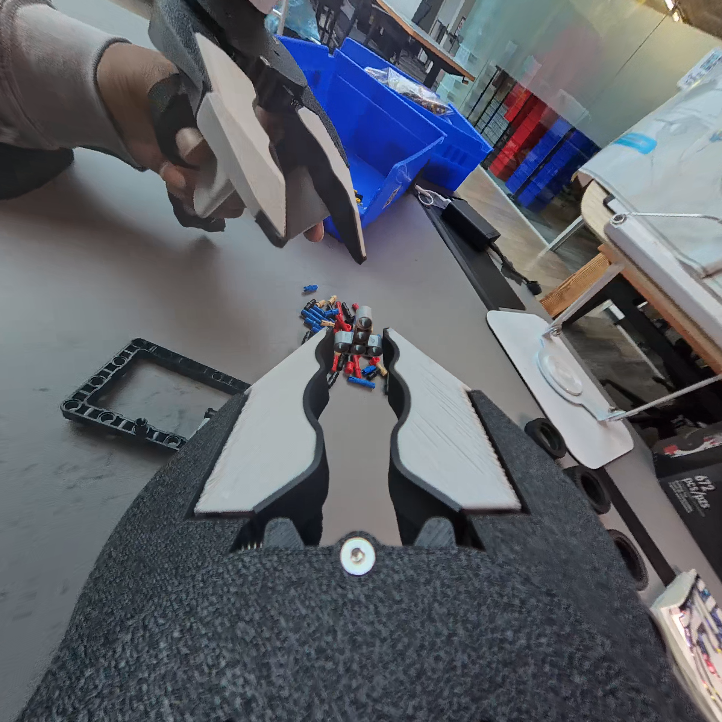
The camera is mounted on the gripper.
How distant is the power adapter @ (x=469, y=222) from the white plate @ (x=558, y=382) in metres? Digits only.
0.320
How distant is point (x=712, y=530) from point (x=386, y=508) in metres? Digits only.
0.411
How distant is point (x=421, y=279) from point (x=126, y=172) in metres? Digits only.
0.321
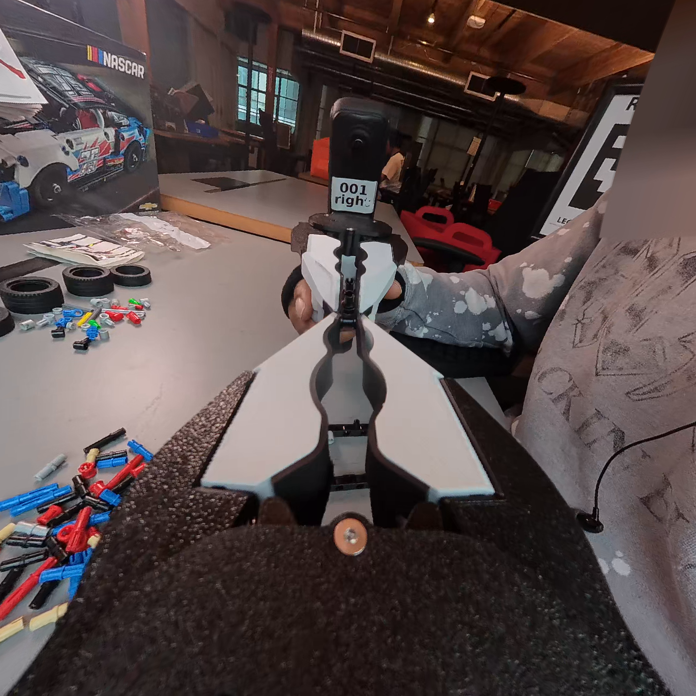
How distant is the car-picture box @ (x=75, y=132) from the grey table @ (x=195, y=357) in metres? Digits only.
0.444
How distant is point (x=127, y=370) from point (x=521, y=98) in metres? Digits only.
6.864
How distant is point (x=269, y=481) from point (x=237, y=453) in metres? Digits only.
0.012
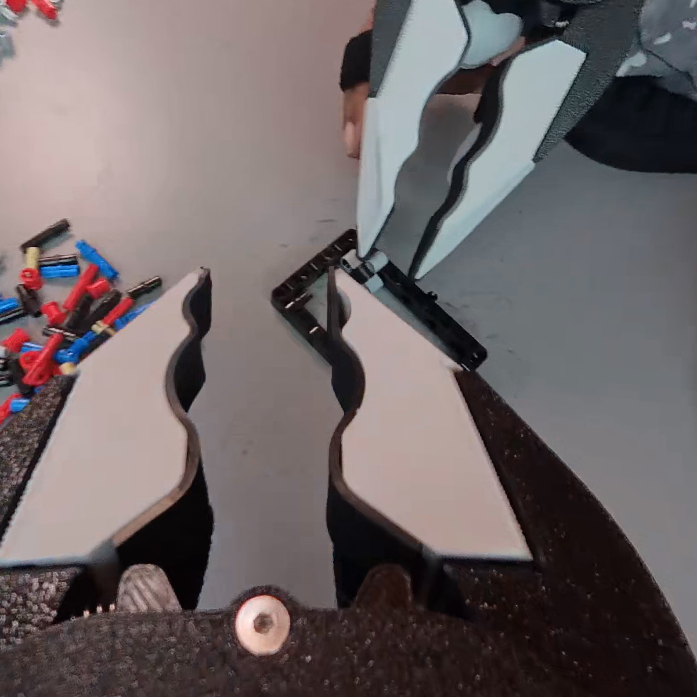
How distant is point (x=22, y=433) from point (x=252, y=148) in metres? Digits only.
0.216
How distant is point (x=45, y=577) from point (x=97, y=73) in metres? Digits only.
0.280
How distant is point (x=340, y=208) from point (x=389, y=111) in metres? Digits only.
0.071
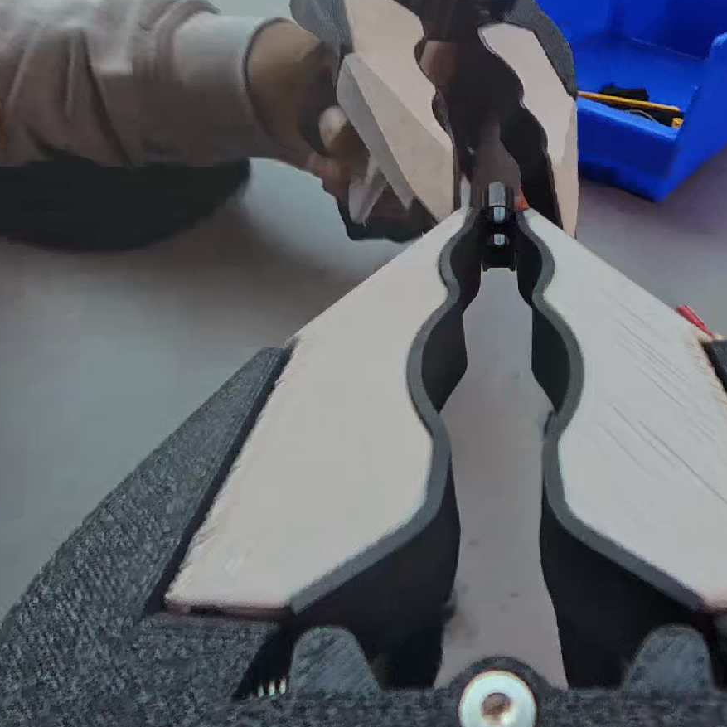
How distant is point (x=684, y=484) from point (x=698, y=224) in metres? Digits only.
0.334
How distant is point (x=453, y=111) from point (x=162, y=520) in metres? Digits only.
0.207
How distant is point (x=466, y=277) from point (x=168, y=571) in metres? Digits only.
0.067
